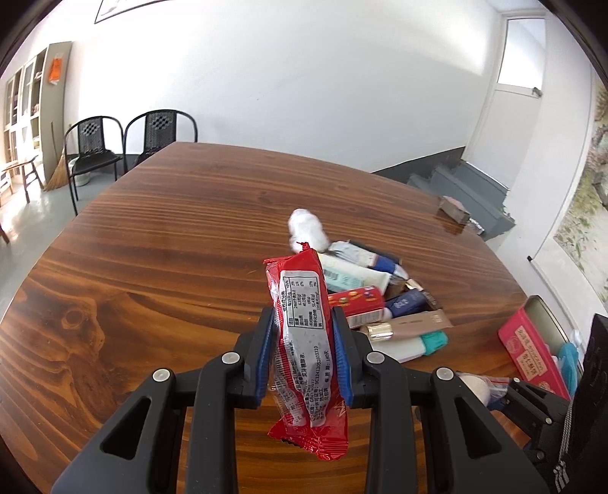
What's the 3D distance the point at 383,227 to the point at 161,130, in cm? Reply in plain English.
As the crow flies, the point at 383,227 to the point at 161,130 is 177.7 cm.
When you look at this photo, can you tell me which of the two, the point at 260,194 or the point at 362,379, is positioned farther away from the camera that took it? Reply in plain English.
Checking the point at 260,194 against the point at 362,379, the farther from the camera turns out to be the point at 260,194.
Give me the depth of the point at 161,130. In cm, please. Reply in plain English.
The depth of the point at 161,130 is 136.3 cm.
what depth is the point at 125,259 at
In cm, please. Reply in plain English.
The distance between the lens and the point at 125,259 is 21.6 cm.
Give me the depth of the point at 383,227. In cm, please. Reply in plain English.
As far as I can tell, the point at 383,227 is 42.0 cm from the camera.
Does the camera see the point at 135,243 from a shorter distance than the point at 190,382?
no
